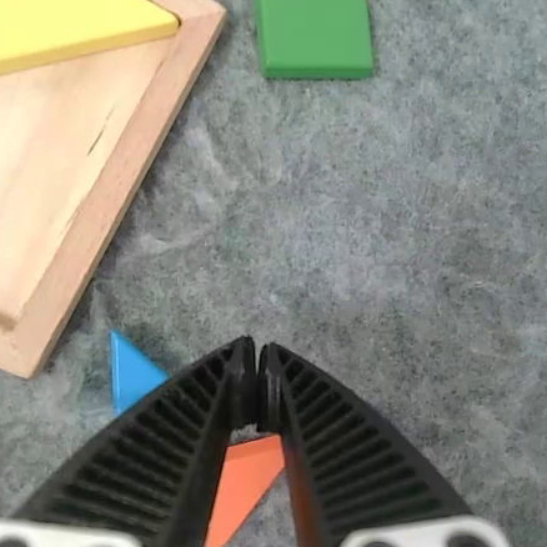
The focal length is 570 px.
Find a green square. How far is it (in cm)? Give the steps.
Position in the image: (314, 26)
Edge pixels: (257, 23), (369, 23)
Span in pixels = 369 - 257 = 112 px
Real span ≈ 3.6 cm
Depth = focal length × real span / span in pixels = 570 × 3.6 / 112 = 18.3 cm
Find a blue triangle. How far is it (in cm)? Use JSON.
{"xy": [136, 374], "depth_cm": 15.4}
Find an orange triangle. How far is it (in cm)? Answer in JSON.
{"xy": [252, 463], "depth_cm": 16.0}
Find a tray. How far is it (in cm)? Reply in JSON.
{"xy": [16, 170], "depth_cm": 16.2}
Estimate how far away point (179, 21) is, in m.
0.17
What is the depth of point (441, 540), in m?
0.07
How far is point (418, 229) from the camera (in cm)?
18.7
